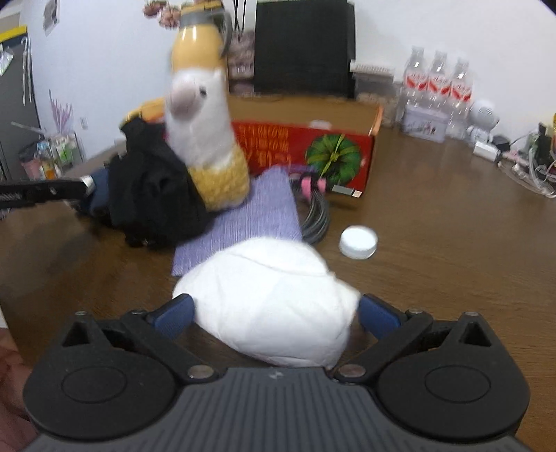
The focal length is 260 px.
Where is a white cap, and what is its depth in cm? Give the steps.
Location: (358, 242)
Endpoints: (339, 239), (377, 245)
Size in the image = sqrt((377 - 339)**2 + (245 - 239)**2) = 38 px
Actual size ~ 3.0 cm
Depth = focal length * actual size / size in the image = 260 * 3.0 / 38 = 20.5 cm
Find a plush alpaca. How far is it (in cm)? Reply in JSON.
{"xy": [205, 122], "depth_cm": 16.4}
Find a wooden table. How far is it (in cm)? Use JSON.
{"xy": [434, 216], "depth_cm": 24.1}
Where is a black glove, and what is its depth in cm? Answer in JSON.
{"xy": [153, 195], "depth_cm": 16.5}
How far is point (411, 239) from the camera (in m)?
0.211
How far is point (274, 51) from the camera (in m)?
0.547
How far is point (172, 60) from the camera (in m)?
0.489
